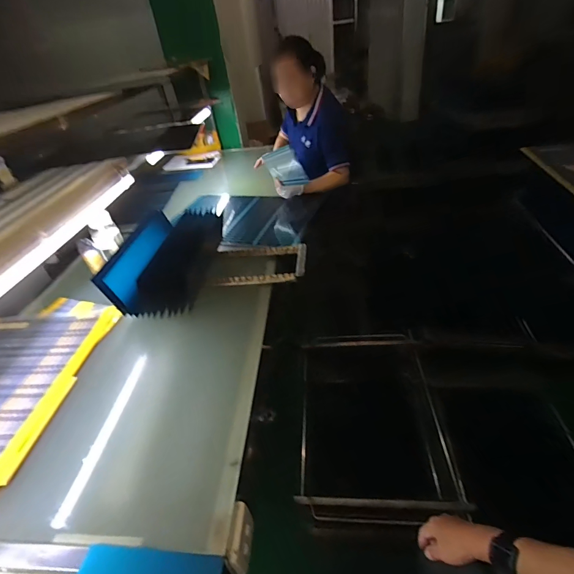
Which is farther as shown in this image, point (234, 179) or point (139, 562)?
point (234, 179)

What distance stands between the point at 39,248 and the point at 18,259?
61mm

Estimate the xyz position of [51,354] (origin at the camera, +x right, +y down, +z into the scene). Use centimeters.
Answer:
(-61.0, 17.5, 89.2)

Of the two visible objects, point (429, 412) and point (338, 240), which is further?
point (338, 240)

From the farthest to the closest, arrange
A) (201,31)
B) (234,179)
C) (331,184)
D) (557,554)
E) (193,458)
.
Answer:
(234,179) > (201,31) > (331,184) > (193,458) > (557,554)

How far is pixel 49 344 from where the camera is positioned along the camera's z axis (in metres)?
0.94

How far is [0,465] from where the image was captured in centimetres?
65.9

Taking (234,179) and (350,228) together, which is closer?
(350,228)

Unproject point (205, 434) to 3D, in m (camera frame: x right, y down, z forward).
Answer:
(-0.171, 0.309, 0.722)

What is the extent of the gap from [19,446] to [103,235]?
2.049ft

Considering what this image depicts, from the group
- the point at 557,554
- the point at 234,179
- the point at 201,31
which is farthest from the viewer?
the point at 234,179

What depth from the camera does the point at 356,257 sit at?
1.79 m

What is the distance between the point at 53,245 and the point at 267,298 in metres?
0.56

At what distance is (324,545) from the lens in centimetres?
88.6

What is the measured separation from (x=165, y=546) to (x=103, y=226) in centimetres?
89.5

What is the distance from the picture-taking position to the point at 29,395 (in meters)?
0.79

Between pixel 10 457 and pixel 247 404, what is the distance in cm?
46.8

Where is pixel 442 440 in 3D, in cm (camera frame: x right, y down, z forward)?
(47.4, 47.0, 105.4)

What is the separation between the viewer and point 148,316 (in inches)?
37.66

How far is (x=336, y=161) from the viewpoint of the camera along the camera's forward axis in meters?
1.49

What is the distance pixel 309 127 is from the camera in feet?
4.79

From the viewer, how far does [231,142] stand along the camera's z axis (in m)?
2.27

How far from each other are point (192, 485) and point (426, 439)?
84.4cm
